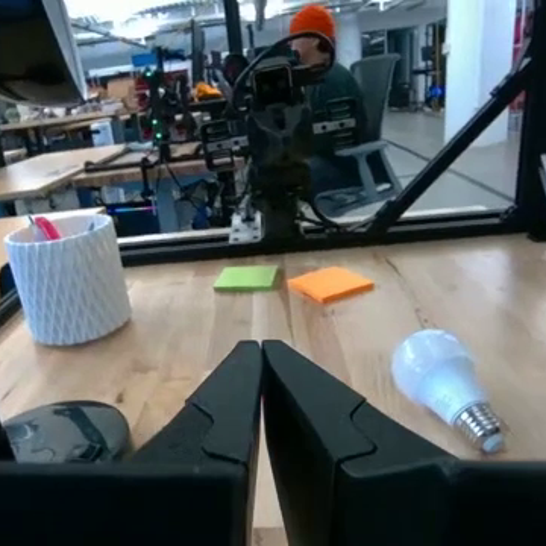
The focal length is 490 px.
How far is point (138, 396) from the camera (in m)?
0.432
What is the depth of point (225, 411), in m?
0.071
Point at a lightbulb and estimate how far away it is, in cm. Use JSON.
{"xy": [434, 376], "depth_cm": 34.3}
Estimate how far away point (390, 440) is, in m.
0.063
